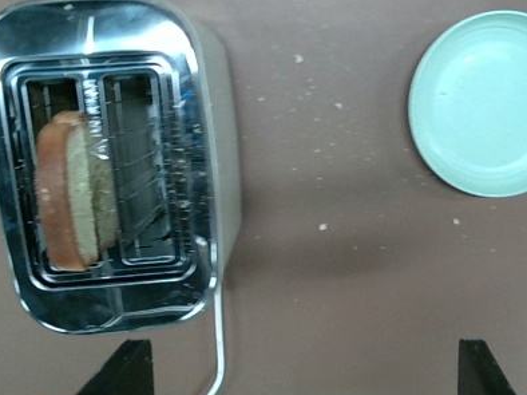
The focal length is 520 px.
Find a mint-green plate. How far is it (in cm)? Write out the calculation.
Pixel: (499, 102)
Edge pixels: (500, 11), (500, 197)
Span in the image = 197 - 11 = 186 px
True span ≈ 20.0 cm
Depth = focal length · true span / span in the image = 520 · 20.0 / 186 = 55.9 cm
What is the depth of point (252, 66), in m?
0.543
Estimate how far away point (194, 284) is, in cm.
38.8
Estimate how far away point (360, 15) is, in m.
0.546
